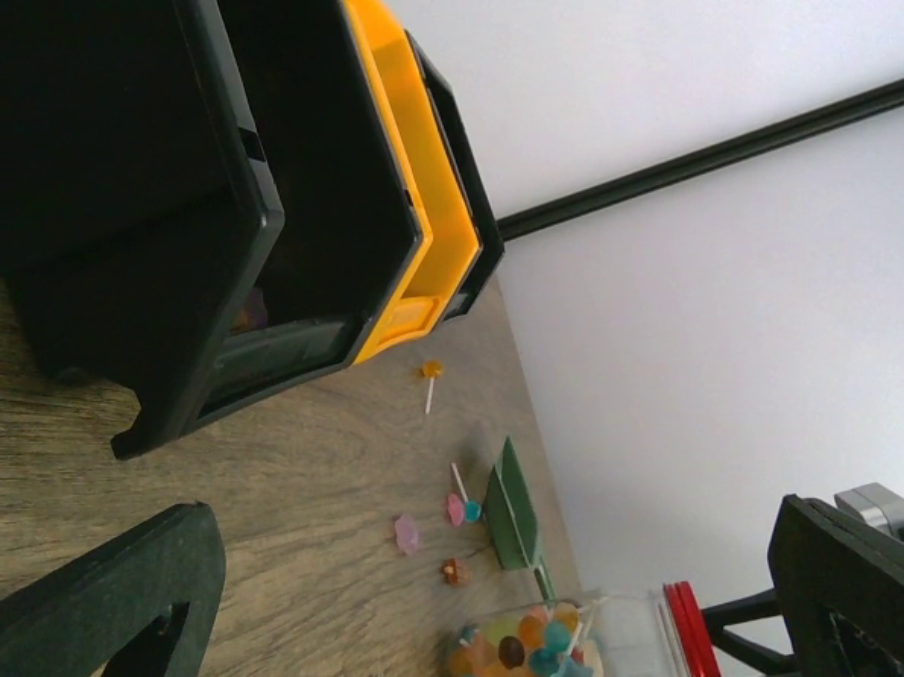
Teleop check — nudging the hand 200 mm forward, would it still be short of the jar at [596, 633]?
No.
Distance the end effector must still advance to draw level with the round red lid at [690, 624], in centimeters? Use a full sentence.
Looking down the gripper's axis, the fingertips are behind the round red lid at [690, 624] by 12.7 cm.
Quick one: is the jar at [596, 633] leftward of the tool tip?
No.
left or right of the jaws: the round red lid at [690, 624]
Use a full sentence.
In the photo, the round red lid at [690, 624] is found to the right of the gripper.
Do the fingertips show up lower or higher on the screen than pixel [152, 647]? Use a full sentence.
The fingertips are higher in the photo.
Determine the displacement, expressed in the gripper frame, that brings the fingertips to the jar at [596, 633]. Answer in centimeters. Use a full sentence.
Using the gripper's own axes, the move from the fingertips to the jar at [596, 633] is 5.2 cm right, 19.9 cm down and 13.3 cm forward.
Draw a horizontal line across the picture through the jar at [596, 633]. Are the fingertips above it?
Yes.
